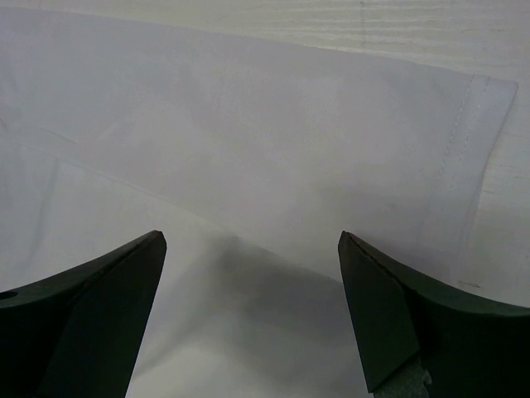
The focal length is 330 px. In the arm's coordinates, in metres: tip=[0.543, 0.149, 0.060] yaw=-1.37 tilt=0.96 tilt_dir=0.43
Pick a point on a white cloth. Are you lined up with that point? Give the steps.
White cloth: at (141, 128)
Where the gripper would land, going straight down: (276, 234)
Offset right in the image ~ -0.093 m
Offset up in the image ~ 0.069 m
Image right, in the arm's axes = (cos(yaw), sin(yaw)) = (cos(-1.37), sin(-1.37)) = (0.199, -0.980)
Image up, in the arm's axes = (-sin(yaw), cos(yaw)) = (0.980, 0.199)
Move = offset right * image right + offset up * image up = -0.093 * (0.199, -0.980) + 0.069 * (0.980, 0.199) = (0.049, 0.105) m
New position = tip + move = (0.543, 0.149) + (0.049, 0.105) = (0.592, 0.254) m
Length of the move = sqrt(0.049**2 + 0.105**2) = 0.116 m
Lined up (within 0.02 m)? 0.116 >= 0.02, so no
